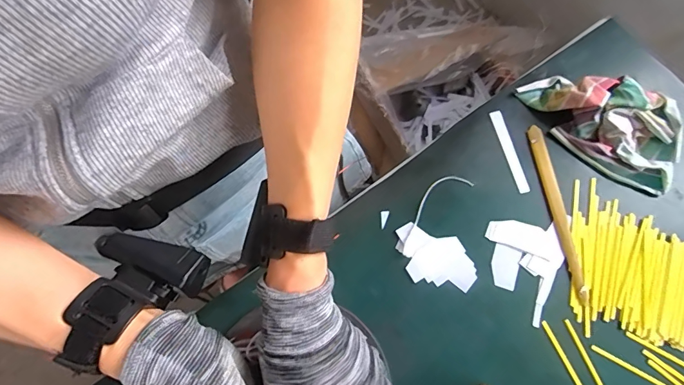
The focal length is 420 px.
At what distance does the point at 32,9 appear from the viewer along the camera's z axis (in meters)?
0.143

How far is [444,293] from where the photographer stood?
0.481m

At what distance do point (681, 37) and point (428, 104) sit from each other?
0.646 m

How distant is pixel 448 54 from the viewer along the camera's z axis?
93.8cm

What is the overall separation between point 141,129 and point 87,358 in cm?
13.6

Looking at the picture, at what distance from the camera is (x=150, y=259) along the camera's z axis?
0.977 feet

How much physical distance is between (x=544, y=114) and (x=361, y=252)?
0.287m

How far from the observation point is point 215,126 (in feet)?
1.006

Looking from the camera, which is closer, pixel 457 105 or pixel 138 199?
pixel 138 199

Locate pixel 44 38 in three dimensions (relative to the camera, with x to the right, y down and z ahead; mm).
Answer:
(-107, -56, 153)

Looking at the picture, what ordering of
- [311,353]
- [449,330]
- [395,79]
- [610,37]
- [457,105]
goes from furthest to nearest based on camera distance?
[457,105] > [395,79] > [610,37] > [449,330] > [311,353]

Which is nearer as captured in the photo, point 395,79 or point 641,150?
point 641,150

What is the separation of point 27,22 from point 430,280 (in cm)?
43.0

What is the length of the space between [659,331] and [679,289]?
0.053m

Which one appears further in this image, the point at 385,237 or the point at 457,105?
the point at 457,105

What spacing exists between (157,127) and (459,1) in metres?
1.422

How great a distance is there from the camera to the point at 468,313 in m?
0.473

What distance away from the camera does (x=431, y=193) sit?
512mm

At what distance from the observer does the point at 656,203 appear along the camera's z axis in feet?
1.642

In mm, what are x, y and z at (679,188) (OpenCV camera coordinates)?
(400, -4, 501)

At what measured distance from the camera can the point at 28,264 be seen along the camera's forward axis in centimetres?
26.1

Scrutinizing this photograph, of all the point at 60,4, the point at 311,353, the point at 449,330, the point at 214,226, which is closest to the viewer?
the point at 60,4

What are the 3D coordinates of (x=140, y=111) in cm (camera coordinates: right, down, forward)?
(-11.4, -4.6, 23.9)
